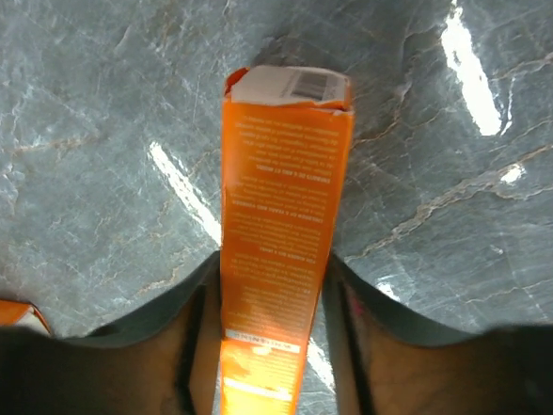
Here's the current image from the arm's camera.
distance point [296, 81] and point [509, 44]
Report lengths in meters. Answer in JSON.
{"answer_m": 0.060}
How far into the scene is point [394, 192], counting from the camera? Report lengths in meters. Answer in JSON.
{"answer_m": 0.130}
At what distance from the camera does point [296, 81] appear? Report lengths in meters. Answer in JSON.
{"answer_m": 0.098}
